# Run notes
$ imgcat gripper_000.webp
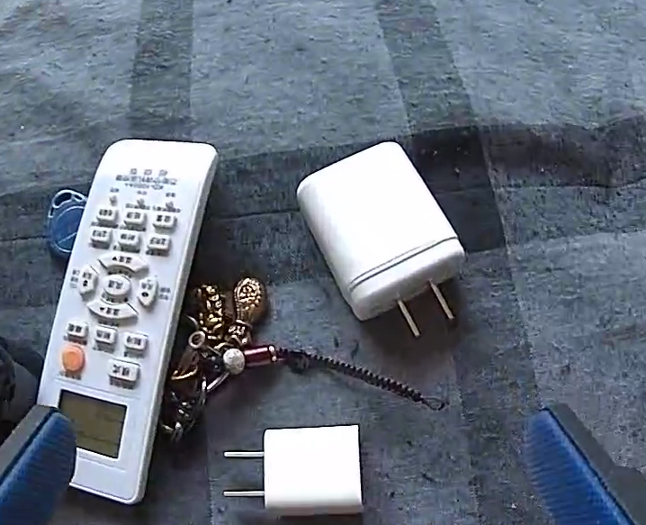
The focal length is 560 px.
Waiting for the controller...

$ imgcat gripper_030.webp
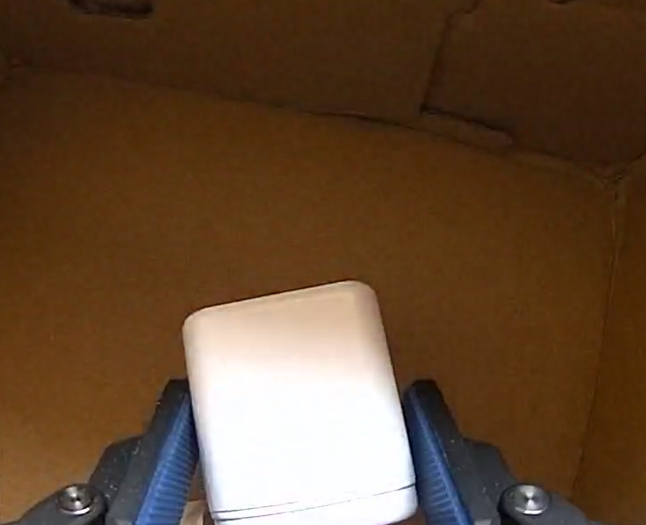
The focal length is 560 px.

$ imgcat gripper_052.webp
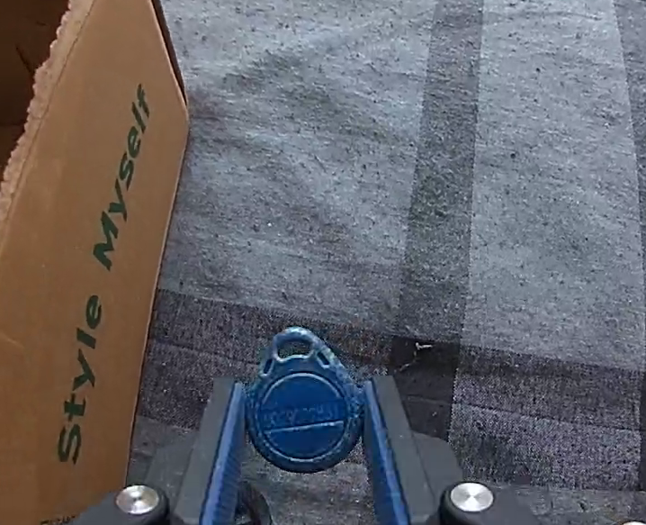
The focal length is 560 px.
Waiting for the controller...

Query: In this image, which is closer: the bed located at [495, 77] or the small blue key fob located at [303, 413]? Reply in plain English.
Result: The small blue key fob.
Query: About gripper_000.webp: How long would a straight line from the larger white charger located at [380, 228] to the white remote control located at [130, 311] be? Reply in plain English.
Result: 8.9 cm or so.
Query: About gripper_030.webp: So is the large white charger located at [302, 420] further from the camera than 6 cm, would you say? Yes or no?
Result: Yes.
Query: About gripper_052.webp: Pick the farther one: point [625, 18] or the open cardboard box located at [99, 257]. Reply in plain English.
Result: Farther: point [625, 18]
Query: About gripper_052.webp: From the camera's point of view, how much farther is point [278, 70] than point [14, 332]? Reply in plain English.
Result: It's 14.6 cm farther away.
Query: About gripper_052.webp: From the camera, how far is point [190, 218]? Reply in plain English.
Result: Approximately 23.7 cm.
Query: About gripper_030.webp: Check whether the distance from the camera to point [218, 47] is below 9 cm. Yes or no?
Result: No.
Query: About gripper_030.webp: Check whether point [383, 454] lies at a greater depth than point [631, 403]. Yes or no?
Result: No.
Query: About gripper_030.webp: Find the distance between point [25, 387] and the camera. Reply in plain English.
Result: Depth: 14.8 cm.
